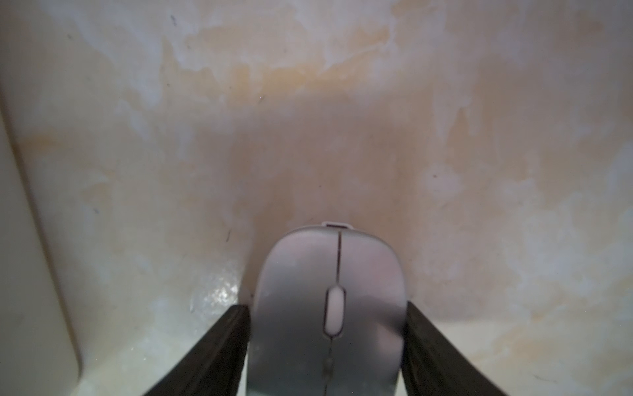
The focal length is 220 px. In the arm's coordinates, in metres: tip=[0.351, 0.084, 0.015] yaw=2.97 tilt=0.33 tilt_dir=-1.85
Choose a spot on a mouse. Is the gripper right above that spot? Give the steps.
Mouse: pixel (328, 302)
Where the gripper would land: (318, 322)
Offset right in the picture ≈ 0.003 m
Offset up in the picture ≈ 0.018 m
Picture right, in the arm's axes = (cos(yaw), sin(yaw)) = (cos(2.97), sin(2.97)) = (-0.985, 0.171)
Picture up, in the arm's axes = (-sin(yaw), cos(yaw)) = (-0.171, -0.985)
Move = offset right * picture right + offset up * picture up = 0.003 * (-0.985, 0.171) + 0.018 * (-0.171, -0.985) = (-0.006, -0.017) m
New position = tip + move = (0.351, 0.084) + (-0.006, -0.017) = (0.345, 0.067) m
Length of the move = sqrt((-0.006)^2 + (-0.017)^2) = 0.018 m
Lined up (within 0.02 m)? 0.018 < 0.02, so yes
